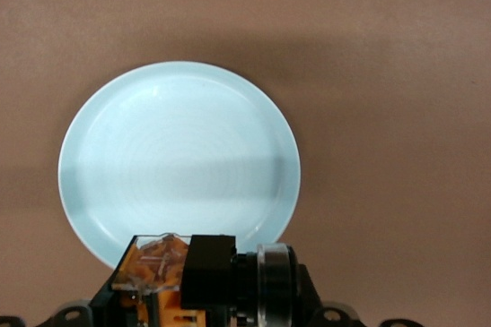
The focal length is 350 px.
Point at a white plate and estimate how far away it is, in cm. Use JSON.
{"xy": [179, 148], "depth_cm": 27.4}
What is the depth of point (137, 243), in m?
0.144
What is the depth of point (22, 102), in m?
0.257
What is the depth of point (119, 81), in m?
0.247
